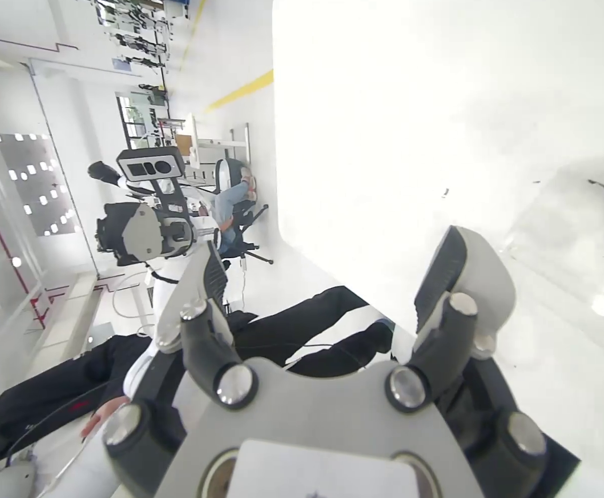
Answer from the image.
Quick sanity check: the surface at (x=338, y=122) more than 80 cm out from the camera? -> No.
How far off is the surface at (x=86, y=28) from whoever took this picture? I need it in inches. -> Approx. 178.2 in.
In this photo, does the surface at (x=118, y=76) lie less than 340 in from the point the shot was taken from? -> Yes.
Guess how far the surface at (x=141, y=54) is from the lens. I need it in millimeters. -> Approx. 5134 mm.
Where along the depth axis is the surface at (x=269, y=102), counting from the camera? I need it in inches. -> Approx. 79.0 in.
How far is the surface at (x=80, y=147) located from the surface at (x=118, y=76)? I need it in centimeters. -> Approx. 184.8 cm.
